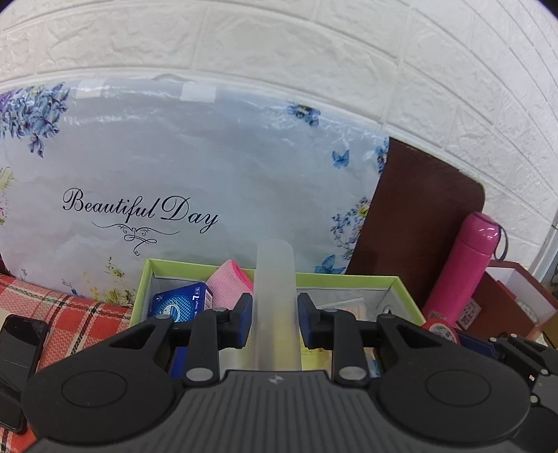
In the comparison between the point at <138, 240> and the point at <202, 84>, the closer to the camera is the point at <202, 84>.
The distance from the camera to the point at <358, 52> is 19.8 centimetres.
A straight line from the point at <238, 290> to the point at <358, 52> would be 25.7 centimetres long.
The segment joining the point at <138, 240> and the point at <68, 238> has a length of 9.4 centimetres.
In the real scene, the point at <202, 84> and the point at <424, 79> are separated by 23.6 centimetres, point to point.
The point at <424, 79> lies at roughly 21.6 centimetres from the camera.
